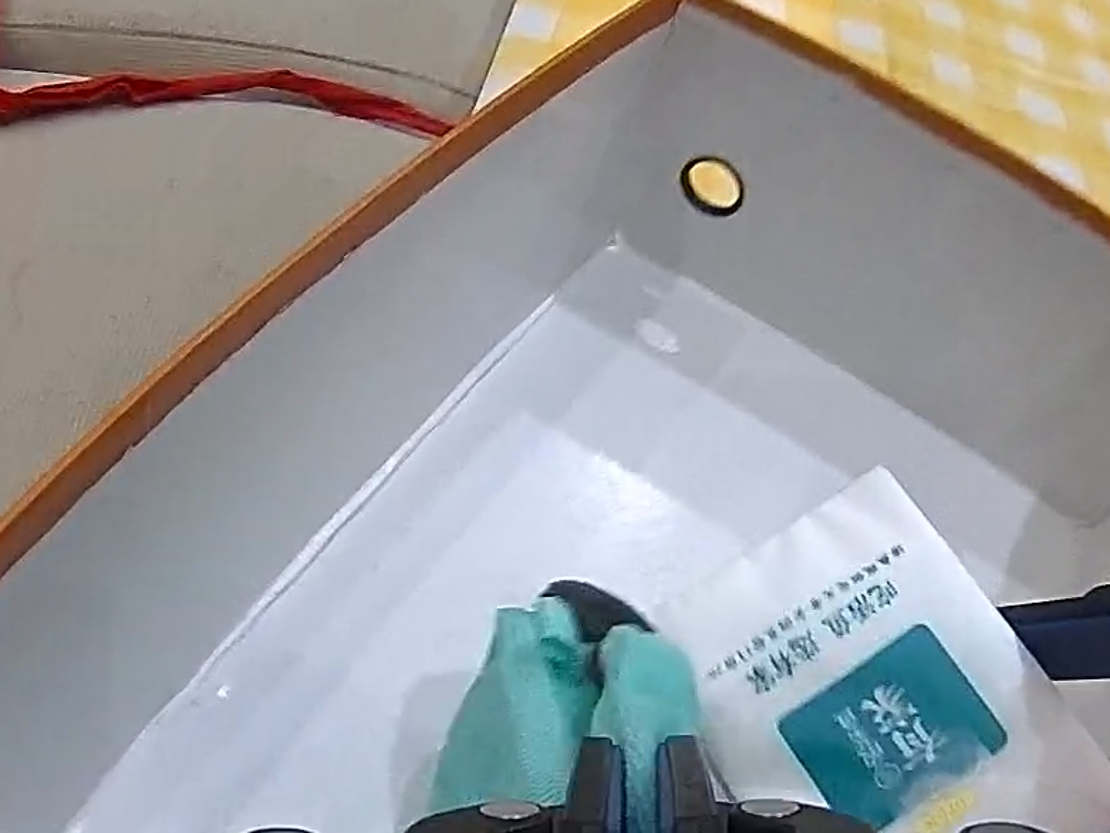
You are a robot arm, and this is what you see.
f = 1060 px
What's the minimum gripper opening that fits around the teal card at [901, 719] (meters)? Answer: around 0.038 meters
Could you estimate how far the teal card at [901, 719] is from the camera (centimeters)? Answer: around 21.0 centimeters
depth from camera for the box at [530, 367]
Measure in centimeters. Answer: around 34.9 centimeters
